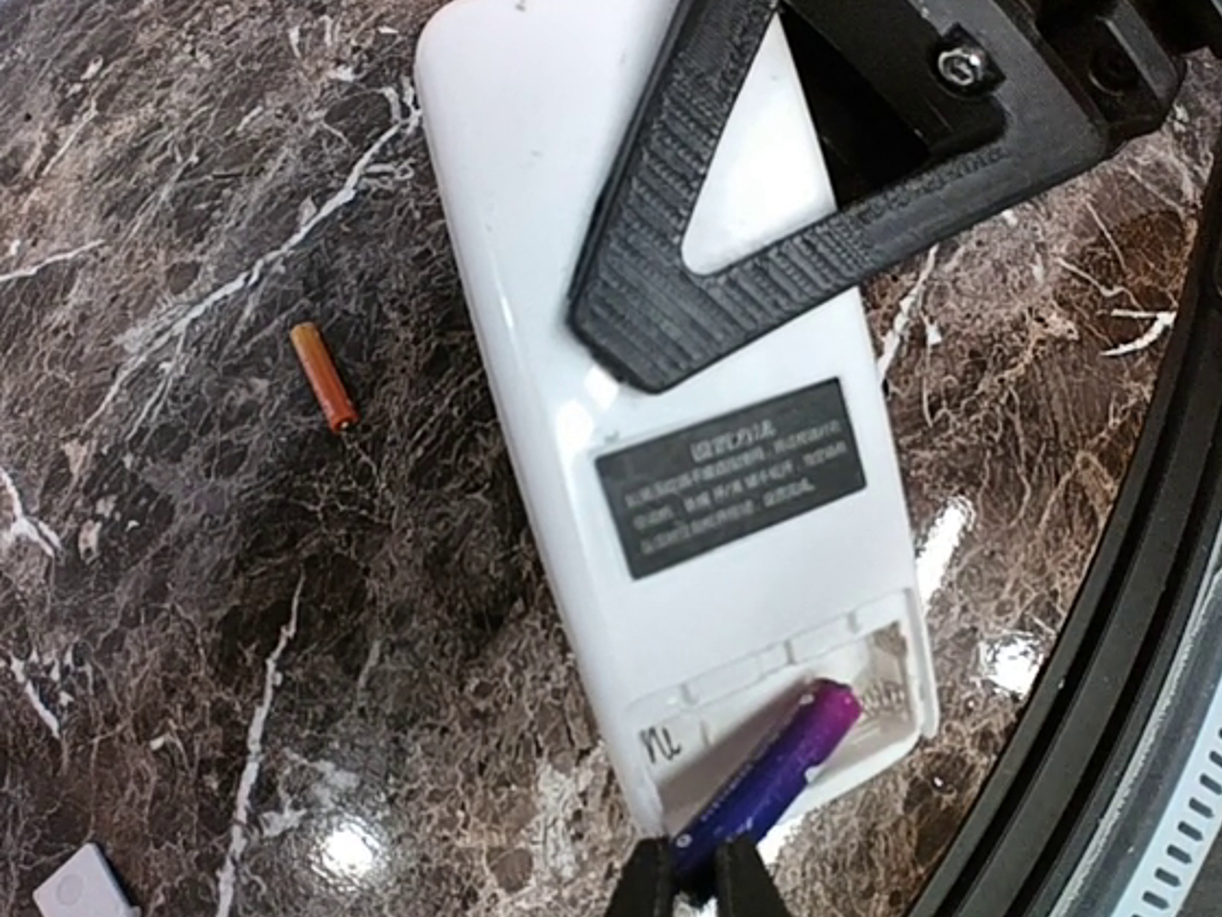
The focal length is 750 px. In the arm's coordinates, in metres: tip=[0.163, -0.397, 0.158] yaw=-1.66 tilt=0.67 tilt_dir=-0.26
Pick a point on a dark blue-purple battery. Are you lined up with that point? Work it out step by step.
Dark blue-purple battery: at (785, 761)
Where the gripper would land if it went straight down: (634, 742)
Offset right in the picture ≈ 0.014 m
Offset up in the picture ≈ 0.014 m, ignoring height (the point only appears below the landing spot because of the viewpoint)
Picture right, in the arm's axes = (cos(yaw), sin(yaw)) = (cos(-1.66), sin(-1.66)) = (-0.089, -0.996)
Picture up, in the arm's axes = (-sin(yaw), cos(yaw)) = (0.996, -0.089)
Move = offset right × picture right + offset up × picture up = 0.014 × (-0.089, -0.996) + 0.014 × (0.996, -0.089) = (0.013, -0.015) m
Target = tip + move = (0.163, -0.397) + (0.013, -0.015) = (0.176, -0.412) m
Length of the move = √(0.013² + (-0.015)²) = 0.01985 m
Lined up (within 0.02 m)? 0.01985 < 0.02, so yes
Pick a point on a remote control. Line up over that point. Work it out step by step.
Remote control: at (571, 406)
Where the gripper would land if it went straight down: (634, 742)
Offset right in the picture ≈ -0.016 m
Offset up in the picture ≈ 0.060 m
Picture right, in the arm's axes = (cos(yaw), sin(yaw)) = (cos(-1.66), sin(-1.66)) = (-0.089, -0.996)
Picture up, in the arm's axes = (-sin(yaw), cos(yaw)) = (0.996, -0.089)
Move = offset right × picture right + offset up × picture up = -0.016 × (-0.089, -0.996) + 0.060 × (0.996, -0.089) = (0.061, 0.011) m
Target = tip + move = (0.163, -0.397) + (0.061, 0.011) = (0.224, -0.386) m
Length of the move = √(0.061² + 0.011²) = 0.062 m
Already lined up (within 0.02 m)? 0.062 ≥ 0.02, so no
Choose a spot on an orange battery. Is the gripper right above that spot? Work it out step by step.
Orange battery: at (323, 373)
Where the gripper would land if it went straight down: (634, 742)
Offset right in the picture ≈ -0.110 m
Offset up in the picture ≈ 0.123 m
Picture right, in the arm's axes = (cos(yaw), sin(yaw)) = (cos(-1.66), sin(-1.66)) = (-0.089, -0.996)
Picture up, in the arm's axes = (-sin(yaw), cos(yaw)) = (0.996, -0.089)
Move = offset right × picture right + offset up × picture up = -0.110 × (-0.089, -0.996) + 0.123 × (0.996, -0.089) = (0.132, 0.099) m
Target = tip + move = (0.163, -0.397) + (0.132, 0.099) = (0.295, -0.298) m
Length of the move = √(0.132² + 0.099²) = 0.165 m
Lined up (within 0.02 m)? 0.165 ≥ 0.02, so no
